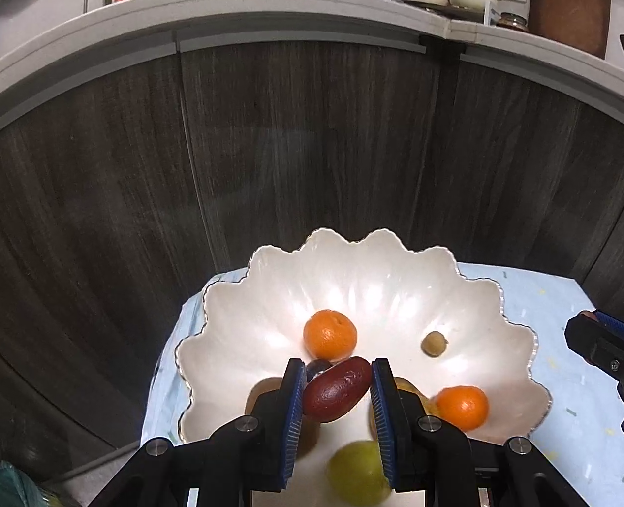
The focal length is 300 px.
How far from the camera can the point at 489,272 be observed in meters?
0.354

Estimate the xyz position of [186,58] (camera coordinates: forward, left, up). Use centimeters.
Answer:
(25.7, 13.8, 21.3)

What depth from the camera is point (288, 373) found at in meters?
0.104

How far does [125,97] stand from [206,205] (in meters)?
0.178

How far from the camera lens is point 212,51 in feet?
0.879

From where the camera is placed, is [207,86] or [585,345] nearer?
[585,345]

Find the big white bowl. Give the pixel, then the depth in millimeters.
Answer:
[469, 301], 259 millimeters

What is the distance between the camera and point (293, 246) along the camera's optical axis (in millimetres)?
501

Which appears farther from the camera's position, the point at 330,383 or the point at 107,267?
the point at 107,267

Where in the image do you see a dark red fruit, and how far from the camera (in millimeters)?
(336, 395), 106 millimeters

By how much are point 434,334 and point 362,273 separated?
3.69 inches

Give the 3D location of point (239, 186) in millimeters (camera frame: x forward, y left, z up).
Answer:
(387, 96, 89)

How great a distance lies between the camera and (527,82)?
1.060 ft

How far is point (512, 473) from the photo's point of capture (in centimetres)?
4.5

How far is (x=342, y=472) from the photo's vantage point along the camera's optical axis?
0.148 meters

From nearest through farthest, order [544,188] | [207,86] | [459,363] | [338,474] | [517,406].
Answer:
[338,474] < [517,406] < [459,363] < [207,86] < [544,188]

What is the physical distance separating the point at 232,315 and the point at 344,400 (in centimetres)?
16.3

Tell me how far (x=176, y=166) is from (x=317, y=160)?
20.2 cm

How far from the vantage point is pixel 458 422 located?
17.6 cm
